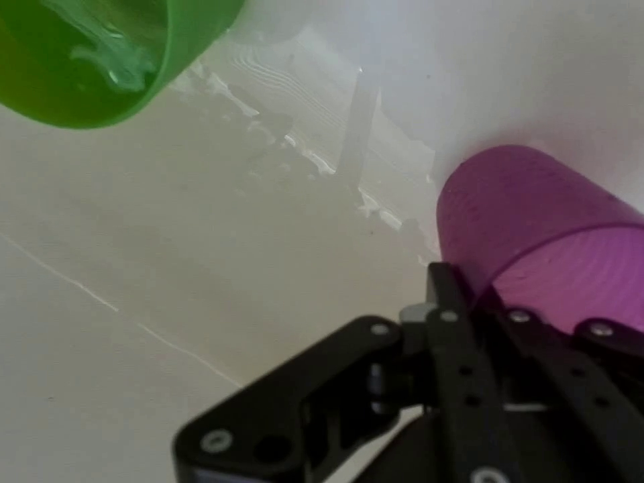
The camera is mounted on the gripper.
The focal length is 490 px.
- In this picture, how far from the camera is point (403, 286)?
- ~0.256 m
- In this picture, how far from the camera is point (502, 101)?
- ~0.203 m
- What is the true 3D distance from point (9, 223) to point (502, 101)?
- ~0.263 m
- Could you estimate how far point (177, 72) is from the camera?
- ~0.150 m
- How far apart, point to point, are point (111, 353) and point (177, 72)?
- ~0.218 m
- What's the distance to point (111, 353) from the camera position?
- ~0.312 m
